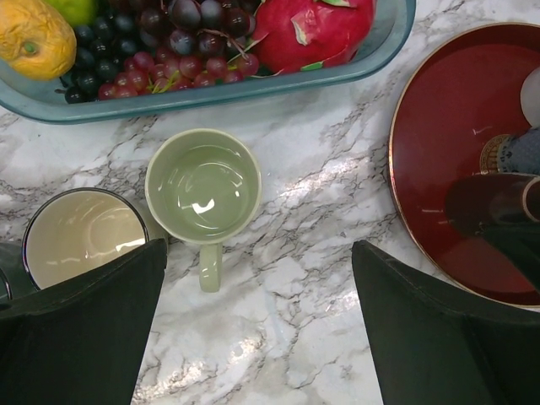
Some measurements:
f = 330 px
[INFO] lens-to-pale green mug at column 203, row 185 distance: 0.332m.
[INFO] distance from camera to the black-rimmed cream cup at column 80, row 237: 0.299m.
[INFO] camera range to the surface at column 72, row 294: 0.086m.
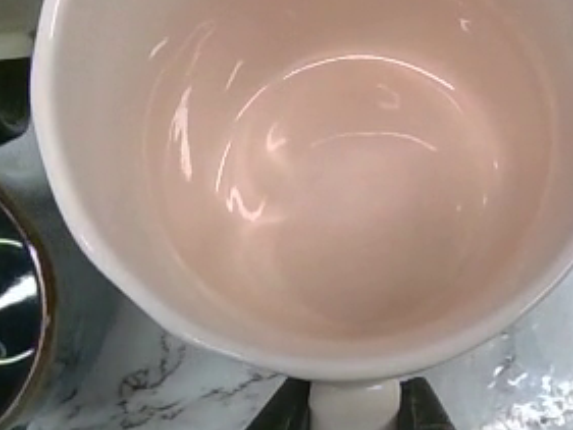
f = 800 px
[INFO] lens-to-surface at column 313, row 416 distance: 0.123m.
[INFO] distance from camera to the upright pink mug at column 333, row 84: 0.159m.
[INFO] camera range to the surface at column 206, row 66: 0.148m.
